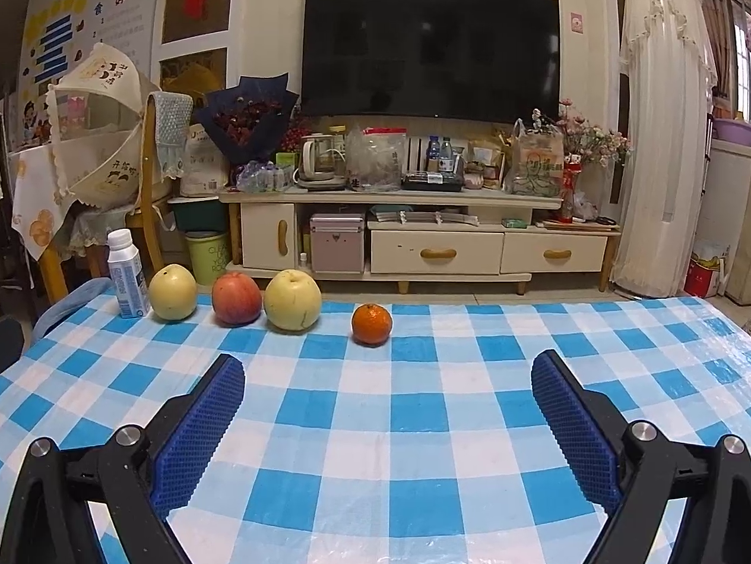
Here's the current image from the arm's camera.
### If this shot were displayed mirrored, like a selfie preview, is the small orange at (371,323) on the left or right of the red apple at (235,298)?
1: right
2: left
2

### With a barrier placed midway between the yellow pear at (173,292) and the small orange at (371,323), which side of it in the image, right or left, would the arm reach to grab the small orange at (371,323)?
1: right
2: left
1

